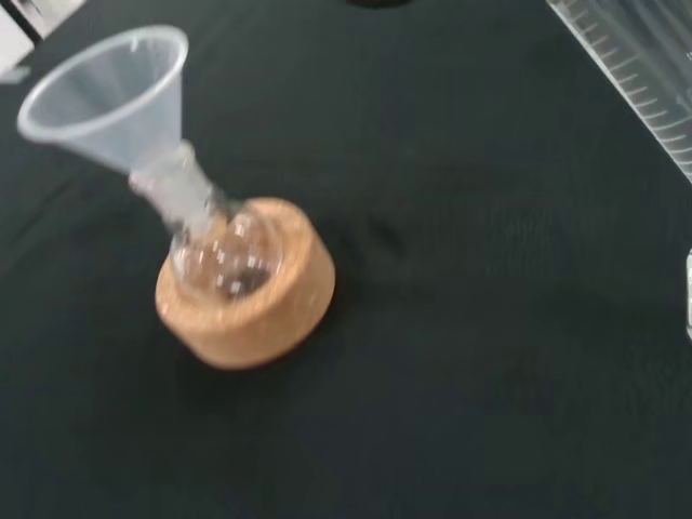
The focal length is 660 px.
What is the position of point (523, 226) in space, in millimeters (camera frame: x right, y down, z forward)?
(78, -15, 294)

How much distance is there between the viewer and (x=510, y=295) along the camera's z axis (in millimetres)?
273

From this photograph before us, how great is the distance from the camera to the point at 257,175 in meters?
0.390

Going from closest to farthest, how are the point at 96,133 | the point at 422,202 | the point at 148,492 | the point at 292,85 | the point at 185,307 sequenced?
the point at 96,133, the point at 148,492, the point at 185,307, the point at 422,202, the point at 292,85

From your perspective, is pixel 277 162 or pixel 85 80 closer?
pixel 85 80

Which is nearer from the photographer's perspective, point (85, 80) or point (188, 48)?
point (85, 80)

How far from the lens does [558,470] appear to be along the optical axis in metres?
0.222

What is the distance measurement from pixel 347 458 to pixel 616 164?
17.6cm

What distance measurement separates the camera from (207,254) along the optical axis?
29.0cm

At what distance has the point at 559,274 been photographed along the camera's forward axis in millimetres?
271

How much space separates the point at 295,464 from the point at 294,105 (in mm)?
246

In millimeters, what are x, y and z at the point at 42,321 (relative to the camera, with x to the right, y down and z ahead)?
(-169, 34, 369)

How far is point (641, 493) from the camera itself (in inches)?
8.22

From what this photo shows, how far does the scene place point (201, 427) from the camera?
0.932 feet

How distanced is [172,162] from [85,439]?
5.50 inches

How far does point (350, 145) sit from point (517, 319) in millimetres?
158

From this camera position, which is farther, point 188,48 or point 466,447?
point 188,48

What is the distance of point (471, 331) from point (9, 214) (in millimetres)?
347

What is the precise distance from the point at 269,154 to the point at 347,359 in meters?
0.166

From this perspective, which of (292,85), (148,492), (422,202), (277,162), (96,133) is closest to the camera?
(96,133)

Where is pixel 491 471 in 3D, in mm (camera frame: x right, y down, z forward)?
(49, 73, 229)

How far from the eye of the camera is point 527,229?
29.2 centimetres

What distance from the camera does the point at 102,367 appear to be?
0.329m
